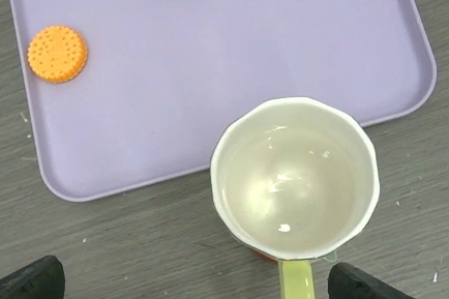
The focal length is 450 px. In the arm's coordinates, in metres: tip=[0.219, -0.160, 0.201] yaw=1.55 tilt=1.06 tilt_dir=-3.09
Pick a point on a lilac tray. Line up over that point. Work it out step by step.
Lilac tray: at (214, 38)
Where the gripper would land: (228, 286)
Error right in the image ≈ -0.008 m
Error up in the image ≈ 0.196 m
Image right, in the arm's axes = (cos(yaw), sin(yaw)) = (cos(1.55), sin(1.55)) = (0.021, 1.000)
Image up, in the arm's axes = (-sin(yaw), cos(yaw)) = (-1.000, 0.021)
Move = error right × image right + error up × image up = -0.008 × (0.021, 1.000) + 0.196 × (-1.000, 0.021) = (-0.196, -0.004) m
Goal = tip + move = (0.219, -0.160) + (-0.196, -0.004) = (0.023, -0.164) m
Length of the move = √((-0.196)² + (-0.004)²) = 0.196 m
Already lined up (within 0.02 m)? 0.196 ≥ 0.02, so no
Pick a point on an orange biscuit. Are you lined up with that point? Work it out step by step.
Orange biscuit: at (59, 48)
Where the gripper would land: (228, 286)
Error right in the image ≈ -0.134 m
Error up in the image ≈ 0.192 m
Image right, in the arm's axes = (cos(yaw), sin(yaw)) = (cos(1.55), sin(1.55)) = (0.021, 1.000)
Image up, in the arm's axes = (-sin(yaw), cos(yaw)) = (-1.000, 0.021)
Move = error right × image right + error up × image up = -0.134 × (0.021, 1.000) + 0.192 × (-1.000, 0.021) = (-0.195, -0.130) m
Goal = tip + move = (0.219, -0.160) + (-0.195, -0.130) = (0.024, -0.290) m
Length of the move = √((-0.195)² + (-0.130)²) = 0.234 m
Lined up (within 0.02 m)? 0.234 ≥ 0.02, so no
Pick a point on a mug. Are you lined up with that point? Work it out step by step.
Mug: at (293, 165)
Where the gripper would land: (228, 286)
Error right in the image ≈ 0.048 m
Error up in the image ≈ 0.083 m
Image right, in the arm's axes = (cos(yaw), sin(yaw)) = (cos(1.55), sin(1.55)) = (0.021, 1.000)
Image up, in the arm's axes = (-sin(yaw), cos(yaw)) = (-1.000, 0.021)
Move = error right × image right + error up × image up = 0.048 × (0.021, 1.000) + 0.083 × (-1.000, 0.021) = (-0.082, 0.050) m
Goal = tip + move = (0.219, -0.160) + (-0.082, 0.050) = (0.137, -0.110) m
Length of the move = √((-0.082)² + 0.050²) = 0.096 m
Lined up (within 0.02 m)? 0.096 ≥ 0.02, so no
